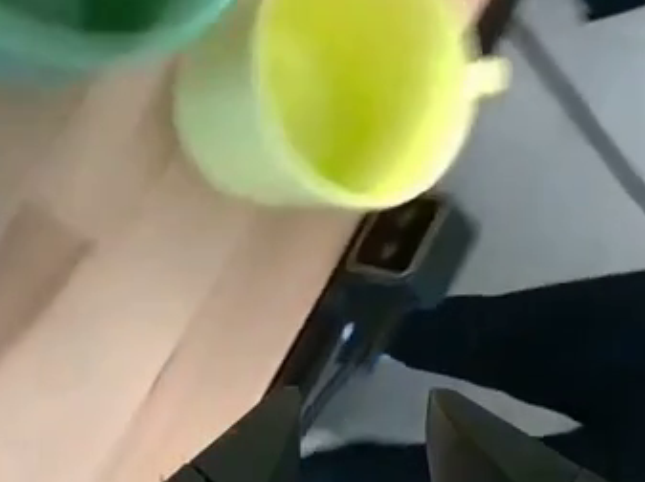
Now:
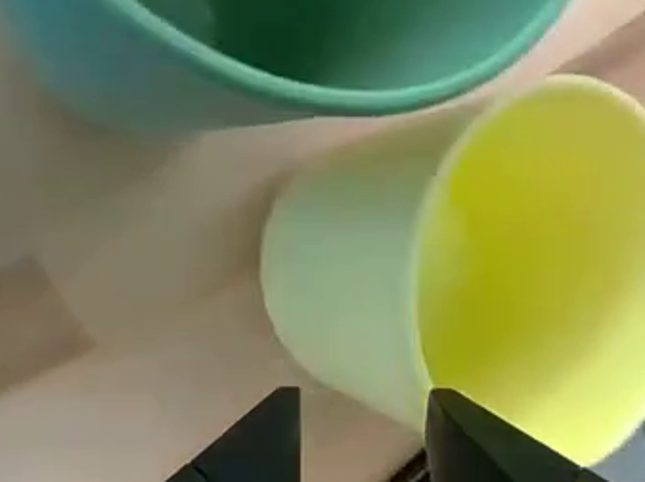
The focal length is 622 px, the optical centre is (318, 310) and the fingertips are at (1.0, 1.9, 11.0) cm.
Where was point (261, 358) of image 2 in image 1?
[215, 206]
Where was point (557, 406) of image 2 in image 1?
[416, 149]
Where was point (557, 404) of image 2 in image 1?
[416, 147]
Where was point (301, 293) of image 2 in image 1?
[220, 147]
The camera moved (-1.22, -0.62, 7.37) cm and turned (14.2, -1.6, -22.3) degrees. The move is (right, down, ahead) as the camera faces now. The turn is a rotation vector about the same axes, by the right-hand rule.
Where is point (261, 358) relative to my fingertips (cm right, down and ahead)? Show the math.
Match in image 1: (215, 206)
Lens distortion: small
Corrected for the turn = (215, 206) rotated by (-14.2, 1.6, 22.3) degrees = (251, 330)
Disparity in y = 330 - 358 = -28 px
Pixels from centre = 330 - 310 = 20 px
Depth = (focal length · move down - pixels from centre · move ahead) / disparity = (622 · (-0.62) - 20 · 7.37) / (-28) = (-385.64 - 147.4) / (-28) = -533.04 / (-28) = 19.0 cm
Right of the camera = (x - centre x) · depth / focal length = (261 - 318) · 19.0 / 622 = -1.7 cm
Down from the camera = (y - centre y) · depth / focal length = (358 - 310) · 19.0 / 622 = 1.5 cm
From the fingertips = (right, down, depth) - fingertips = (-1.7, 1.5, 19.0) - (1.0, 1.9, 11.0) = (-2.7, -0.4, 8.0) cm
If I closed now, would that point be between the fingertips? no
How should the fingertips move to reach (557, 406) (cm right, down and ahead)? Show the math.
Match in image 1: (416, 149)
Lens distortion: small
Corrected for the turn = (416, 149) rotated by (-14.2, 1.6, 22.3) degrees = (454, 354)
Disparity in x = 454 - 557 = -103 px
Pixels from centre = 454 - 318 = 136 px
Depth = (focal length · move right - pixels from centre · move ahead) / disparity = (622 · (-1.22) - 136 · 7.37) / (-103) = (-758.84 - 1002.32) / (-103) = -1761.16 / (-103) = 17.1 cm
Right of the camera = (x - centre x) · depth / focal length = (557 - 318) · 17.1 / 622 = 6.6 cm
Down from the camera = (y - centre y) · depth / focal length = (406 - 310) · 17.1 / 622 = 2.6 cm
From the fingertips = (right, down, depth) - fingertips = (6.6, 2.6, 17.1) - (1.0, 1.9, 11.0) = (5.6, 0.7, 6.1) cm
If I closed now, would that point be between the fingertips? no
